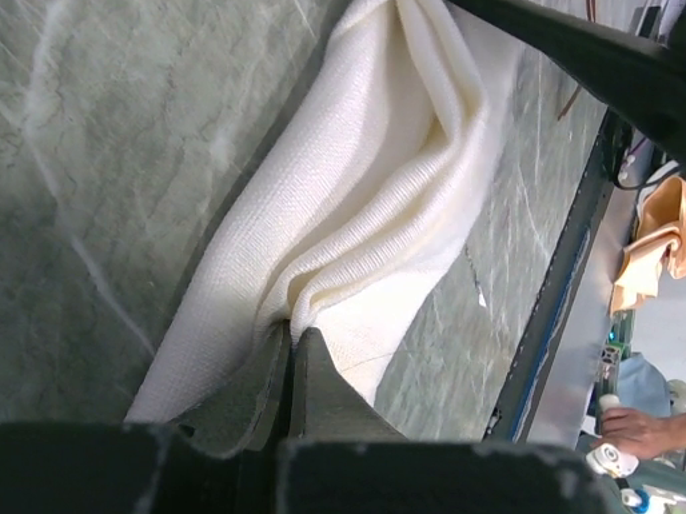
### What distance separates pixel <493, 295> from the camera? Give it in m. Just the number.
0.328

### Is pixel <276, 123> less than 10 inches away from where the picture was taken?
yes

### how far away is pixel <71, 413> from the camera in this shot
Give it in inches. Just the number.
4.1

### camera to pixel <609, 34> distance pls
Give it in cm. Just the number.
15.2

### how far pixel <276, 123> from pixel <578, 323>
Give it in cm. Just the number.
55.0

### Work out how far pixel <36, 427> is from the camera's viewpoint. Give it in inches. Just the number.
1.3

